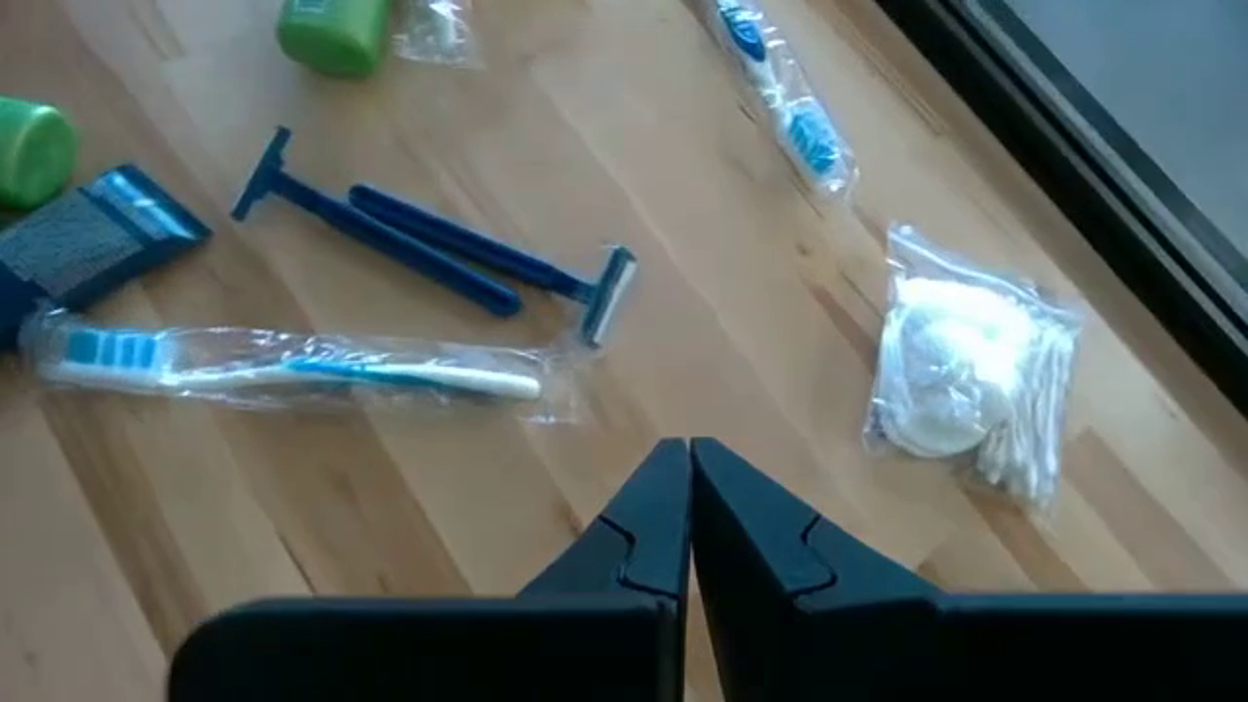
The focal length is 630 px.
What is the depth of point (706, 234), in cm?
27.2
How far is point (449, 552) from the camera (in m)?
0.219
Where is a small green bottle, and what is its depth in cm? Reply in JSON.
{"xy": [332, 30], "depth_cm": 24.9}
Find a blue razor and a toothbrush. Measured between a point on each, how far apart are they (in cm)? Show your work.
Blue razor: at (275, 182), depth: about 24.2 cm
Toothbrush: at (114, 359), depth: about 20.9 cm
Gap across the image: about 7.7 cm
Depth gap = 24.2 - 20.9 = 3.3 cm
Distance = sqrt(gap across the image^2 + depth gap^2) = sqrt(7.7^2 + 3.3^2) = 8.4 cm
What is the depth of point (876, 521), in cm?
24.5
